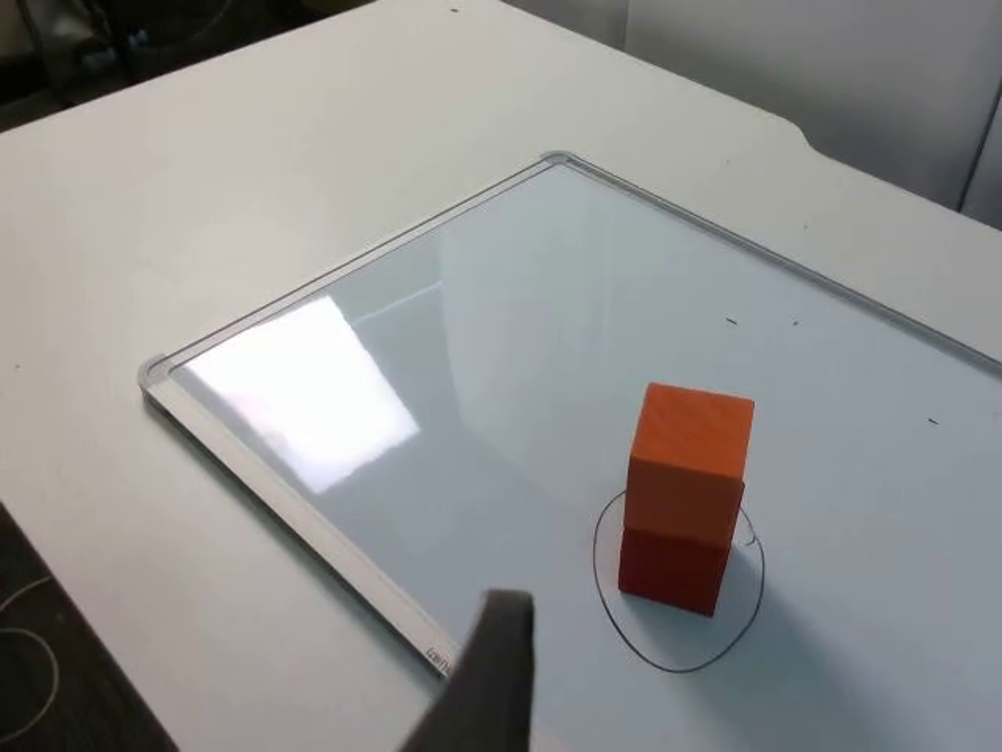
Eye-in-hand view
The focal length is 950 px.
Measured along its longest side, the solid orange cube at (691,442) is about 68 millimeters.
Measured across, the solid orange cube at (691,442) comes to 48 millimeters.
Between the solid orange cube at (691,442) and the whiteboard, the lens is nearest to the solid orange cube.
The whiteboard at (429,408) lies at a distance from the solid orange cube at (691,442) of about 208 millimeters.
